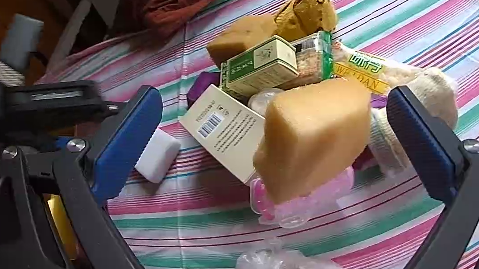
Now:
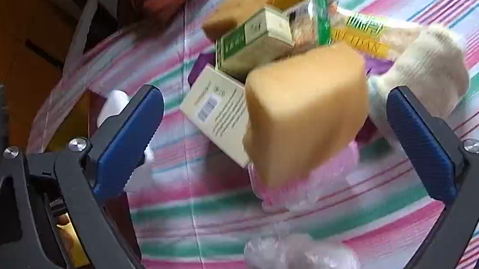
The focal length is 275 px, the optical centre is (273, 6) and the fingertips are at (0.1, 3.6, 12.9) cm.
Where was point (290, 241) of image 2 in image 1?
[283, 255]
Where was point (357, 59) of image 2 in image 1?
[365, 91]
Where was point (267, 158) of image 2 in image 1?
[280, 173]
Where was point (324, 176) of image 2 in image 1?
[322, 196]
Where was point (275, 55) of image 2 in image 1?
[280, 82]
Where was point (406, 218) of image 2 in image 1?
[392, 240]
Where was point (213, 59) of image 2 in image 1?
[217, 79]
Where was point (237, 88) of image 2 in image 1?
[243, 109]
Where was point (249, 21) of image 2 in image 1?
[259, 48]
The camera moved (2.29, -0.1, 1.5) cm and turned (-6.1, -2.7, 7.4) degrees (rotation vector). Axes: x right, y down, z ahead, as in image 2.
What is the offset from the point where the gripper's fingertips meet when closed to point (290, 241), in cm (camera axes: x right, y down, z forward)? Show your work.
Match in image 1: (283, 255)
Lens distortion: too large to triangulate
Depth by eye ≈ 14.7 cm
Right of the camera ≈ 1.2 cm
Down from the camera ≈ 17.3 cm
From the fingertips = (right, down, depth) - fingertips = (1.2, 17.3, 14.7) - (0.1, 3.6, 12.9) = (1.1, 13.7, 1.8) cm
If I closed now, would that point be between the fingertips? no
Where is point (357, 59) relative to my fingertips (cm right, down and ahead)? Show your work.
Match in image 1: (365, 91)
Lens distortion: too large to triangulate
Depth by eye ≈ 13.4 cm
Right of the camera ≈ 4.3 cm
Down from the camera ≈ 2.7 cm
From the fingertips = (right, down, depth) - fingertips = (4.3, 2.7, 13.4) - (0.1, 3.6, 12.9) = (4.2, -0.9, 0.5) cm
If I closed now, would that point be between the fingertips? maybe
